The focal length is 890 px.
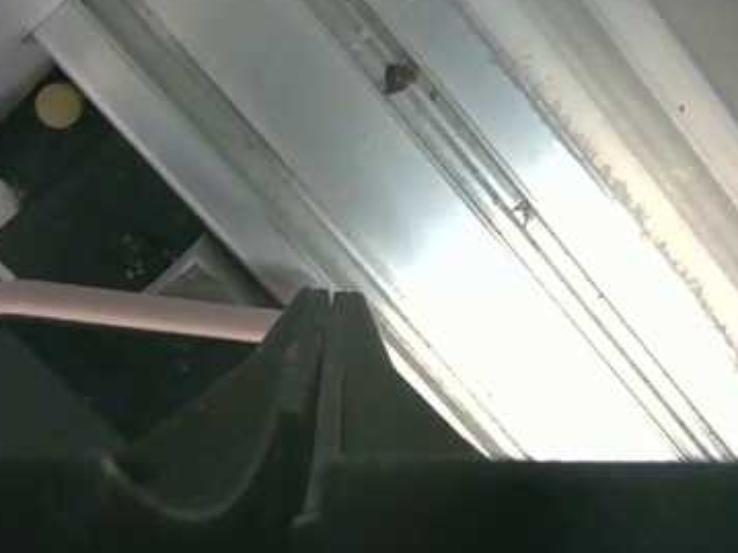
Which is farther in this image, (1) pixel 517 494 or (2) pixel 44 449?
(2) pixel 44 449

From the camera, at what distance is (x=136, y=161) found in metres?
0.174

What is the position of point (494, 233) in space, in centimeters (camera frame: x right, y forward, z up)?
(2.4, 16.8, 0.8)

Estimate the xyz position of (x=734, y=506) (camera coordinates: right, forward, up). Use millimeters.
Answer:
(14, 35, -9)

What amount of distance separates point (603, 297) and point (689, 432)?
3.5cm

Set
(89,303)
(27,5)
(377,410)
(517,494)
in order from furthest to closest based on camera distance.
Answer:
(89,303) → (27,5) → (377,410) → (517,494)

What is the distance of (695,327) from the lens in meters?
0.177

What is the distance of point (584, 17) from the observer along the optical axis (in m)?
0.157

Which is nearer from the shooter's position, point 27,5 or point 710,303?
point 27,5

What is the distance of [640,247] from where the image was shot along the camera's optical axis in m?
0.171

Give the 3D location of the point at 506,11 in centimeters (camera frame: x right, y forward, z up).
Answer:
(2.5, 15.6, 4.7)

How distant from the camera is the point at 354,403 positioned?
0.096 meters

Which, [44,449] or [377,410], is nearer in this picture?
[377,410]

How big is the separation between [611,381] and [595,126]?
51 millimetres

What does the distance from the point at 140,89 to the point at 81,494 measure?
0.129 metres

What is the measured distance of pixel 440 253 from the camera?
0.169 metres

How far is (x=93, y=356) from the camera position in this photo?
165 mm

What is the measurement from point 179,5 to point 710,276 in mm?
112

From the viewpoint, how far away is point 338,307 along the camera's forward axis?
13.5cm

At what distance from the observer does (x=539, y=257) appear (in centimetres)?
17.0

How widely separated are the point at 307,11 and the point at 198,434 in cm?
9.0

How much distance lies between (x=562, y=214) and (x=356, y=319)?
0.190 feet

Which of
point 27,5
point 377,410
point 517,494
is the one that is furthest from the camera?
point 27,5
